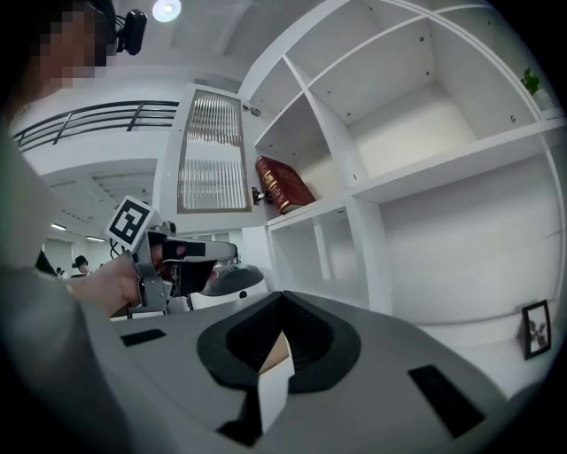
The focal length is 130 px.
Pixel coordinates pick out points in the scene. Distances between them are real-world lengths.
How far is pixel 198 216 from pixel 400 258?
2.031ft

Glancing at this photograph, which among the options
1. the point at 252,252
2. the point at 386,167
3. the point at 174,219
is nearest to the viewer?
the point at 174,219

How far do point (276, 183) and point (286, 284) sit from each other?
31.9 centimetres

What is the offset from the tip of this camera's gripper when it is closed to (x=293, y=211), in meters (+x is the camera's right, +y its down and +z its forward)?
(0.034, -0.091, 0.236)

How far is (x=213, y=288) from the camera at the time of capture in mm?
687

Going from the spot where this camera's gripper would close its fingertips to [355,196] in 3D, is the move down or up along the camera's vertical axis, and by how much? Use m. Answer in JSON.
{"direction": "up", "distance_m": 0.109}

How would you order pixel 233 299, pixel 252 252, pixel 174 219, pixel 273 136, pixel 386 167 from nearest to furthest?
pixel 174 219 < pixel 386 167 < pixel 273 136 < pixel 233 299 < pixel 252 252

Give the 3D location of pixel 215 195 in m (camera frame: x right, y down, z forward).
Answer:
(-0.192, -0.088, 0.353)

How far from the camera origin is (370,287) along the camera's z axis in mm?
208

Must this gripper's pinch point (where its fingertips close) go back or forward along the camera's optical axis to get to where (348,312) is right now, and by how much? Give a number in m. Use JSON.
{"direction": "back", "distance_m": 0.039}

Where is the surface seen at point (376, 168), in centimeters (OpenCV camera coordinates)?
(30.9, -19.4, 37.3)

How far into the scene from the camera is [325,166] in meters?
0.520

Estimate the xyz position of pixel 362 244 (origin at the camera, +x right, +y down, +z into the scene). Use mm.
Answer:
(138, 31, 211)

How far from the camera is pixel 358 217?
8.67 inches

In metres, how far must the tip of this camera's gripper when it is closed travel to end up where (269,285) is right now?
1.075

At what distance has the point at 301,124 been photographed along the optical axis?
39.8 cm

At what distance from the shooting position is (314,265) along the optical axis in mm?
523

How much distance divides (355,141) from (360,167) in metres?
0.165

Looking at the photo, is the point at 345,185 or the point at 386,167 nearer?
the point at 345,185

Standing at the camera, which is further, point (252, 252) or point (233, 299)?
point (252, 252)

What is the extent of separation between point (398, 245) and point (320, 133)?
48.9 cm

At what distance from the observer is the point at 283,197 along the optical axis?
353 mm

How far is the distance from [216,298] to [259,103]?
108.6 centimetres

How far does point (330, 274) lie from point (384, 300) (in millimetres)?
306

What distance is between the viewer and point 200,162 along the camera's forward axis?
342 mm

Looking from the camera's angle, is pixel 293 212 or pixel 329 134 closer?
pixel 329 134

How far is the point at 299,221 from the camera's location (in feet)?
1.084
